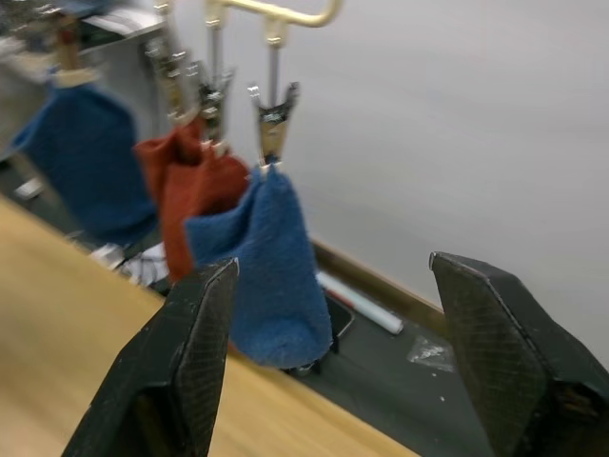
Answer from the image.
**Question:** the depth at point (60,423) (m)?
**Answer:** 0.287 m

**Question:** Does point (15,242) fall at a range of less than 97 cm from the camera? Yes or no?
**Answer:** yes

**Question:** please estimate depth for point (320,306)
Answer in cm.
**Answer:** 31.0 cm

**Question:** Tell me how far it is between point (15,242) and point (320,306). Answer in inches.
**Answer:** 14.0 in

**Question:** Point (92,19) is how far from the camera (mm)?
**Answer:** 968 mm

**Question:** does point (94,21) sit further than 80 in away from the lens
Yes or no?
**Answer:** no

